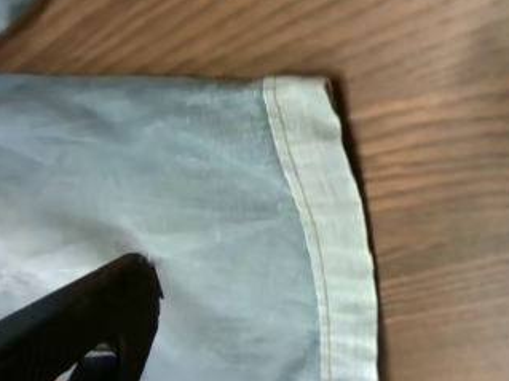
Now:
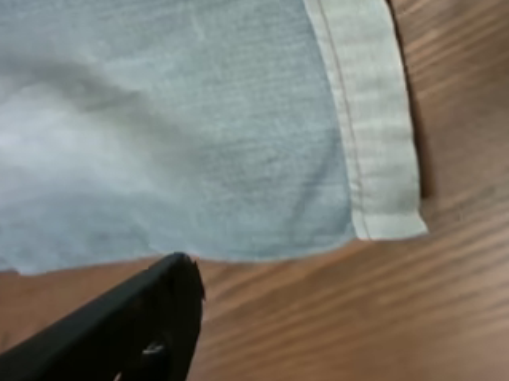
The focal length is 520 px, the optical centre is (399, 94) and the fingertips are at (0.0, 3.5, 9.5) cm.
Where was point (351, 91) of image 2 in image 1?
[333, 309]
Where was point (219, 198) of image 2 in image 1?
[214, 366]
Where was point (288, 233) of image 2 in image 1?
out of view
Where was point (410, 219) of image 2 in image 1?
out of view
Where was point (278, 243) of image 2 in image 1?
out of view
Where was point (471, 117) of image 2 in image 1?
[429, 347]
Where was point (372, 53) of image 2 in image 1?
[353, 285]
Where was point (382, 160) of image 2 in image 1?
[350, 371]
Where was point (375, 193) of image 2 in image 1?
out of view
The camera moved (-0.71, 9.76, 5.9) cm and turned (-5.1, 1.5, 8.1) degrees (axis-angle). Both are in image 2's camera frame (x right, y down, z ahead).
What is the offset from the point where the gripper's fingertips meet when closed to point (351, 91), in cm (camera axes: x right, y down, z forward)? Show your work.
In image 1: (333, 309)
Lens distortion: small
With the camera's turn undone = (333, 309) rotated by (5.1, -1.5, -8.1) degrees = (348, 265)
Parallax in y = 265 - 91 = 174 px
Pixels from centre = 265 - 94 = 171 px
Depth = (focal length * move down - pixels from centre * move ahead) / parallax = (520 * 9.76 - 171 * 5.9) / 174 = (5075.2 - 1008.9) / 174 = 4066.3 / 174 = 23.4 cm
Right of the camera = (x - centre x) * depth / focal length = (351 - 399) * 23.4 / 520 = -2.2 cm
Down from the camera = (y - centre y) * depth / focal length = (91 - 94) * 23.4 / 520 = -0.1 cm
From the fingertips = (right, down, depth) - fingertips = (-2.2, -0.1, 23.4) - (0.0, 3.5, 9.5) = (-2.2, -3.6, 13.9) cm
Between the fingers? no
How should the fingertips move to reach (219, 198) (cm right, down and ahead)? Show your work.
In image 1: (214, 366)
Lens distortion: small
With the camera's turn undone = (214, 366) rotated by (5.1, -1.5, -8.1) degrees = (243, 335)
Parallax in y = 335 - 198 = 137 px
Pixels from centre = 335 - 94 = 241 px
Depth = (focal length * move down - pixels from centre * move ahead) / parallax = (520 * 9.76 - 241 * 5.9) / 137 = (5075.2 - 1421.9) / 137 = 3653.3 / 137 = 26.7 cm
Right of the camera = (x - centre x) * depth / focal length = (219 - 399) * 26.7 / 520 = -9.2 cm
Down from the camera = (y - centre y) * depth / focal length = (198 - 94) * 26.7 / 520 = 5.3 cm
From the fingertips = (right, down, depth) - fingertips = (-9.2, 5.3, 26.7) - (0.0, 3.5, 9.5) = (-9.2, 1.8, 17.2) cm
Between the fingers? no
